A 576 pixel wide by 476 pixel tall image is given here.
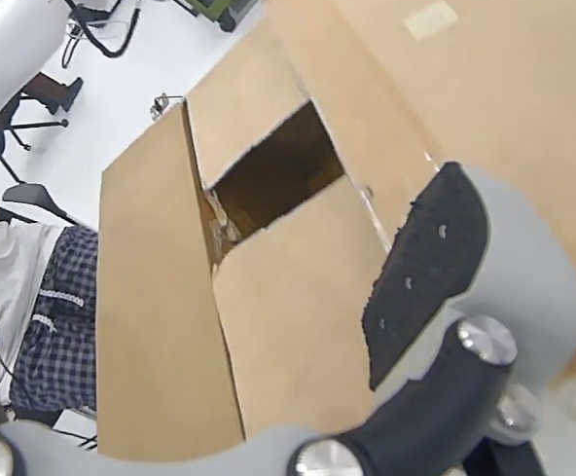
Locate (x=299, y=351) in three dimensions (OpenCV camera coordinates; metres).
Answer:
(0.003, 0.055, 0.247)

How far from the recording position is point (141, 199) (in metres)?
0.381

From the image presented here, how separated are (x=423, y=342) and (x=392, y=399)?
11 millimetres

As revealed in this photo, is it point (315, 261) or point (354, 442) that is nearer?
point (354, 442)

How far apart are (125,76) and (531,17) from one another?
8.775 feet

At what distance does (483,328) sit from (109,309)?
1.069ft

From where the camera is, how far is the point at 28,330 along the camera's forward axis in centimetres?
85.4

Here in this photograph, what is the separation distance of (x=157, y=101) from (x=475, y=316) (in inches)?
89.28

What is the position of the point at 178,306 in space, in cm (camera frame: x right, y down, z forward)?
(-7.3, 4.5, 30.9)

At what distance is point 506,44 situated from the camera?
218mm

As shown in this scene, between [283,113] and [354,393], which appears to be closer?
[354,393]

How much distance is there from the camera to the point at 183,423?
10.87 inches

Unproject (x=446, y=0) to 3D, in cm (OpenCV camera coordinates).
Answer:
(8.2, -12.1, 24.2)

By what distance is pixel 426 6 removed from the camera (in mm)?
246

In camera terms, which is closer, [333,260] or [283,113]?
[333,260]

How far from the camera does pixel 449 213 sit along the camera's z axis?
0.307 ft

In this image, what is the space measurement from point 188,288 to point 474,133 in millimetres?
192

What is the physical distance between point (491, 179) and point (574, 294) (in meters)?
0.023

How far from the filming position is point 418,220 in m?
0.099

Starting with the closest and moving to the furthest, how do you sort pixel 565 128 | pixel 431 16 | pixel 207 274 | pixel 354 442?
pixel 354 442
pixel 565 128
pixel 431 16
pixel 207 274

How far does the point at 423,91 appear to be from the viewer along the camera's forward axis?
228 millimetres

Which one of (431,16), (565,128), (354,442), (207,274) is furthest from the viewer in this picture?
(207,274)

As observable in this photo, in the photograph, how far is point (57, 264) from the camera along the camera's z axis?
0.921 meters
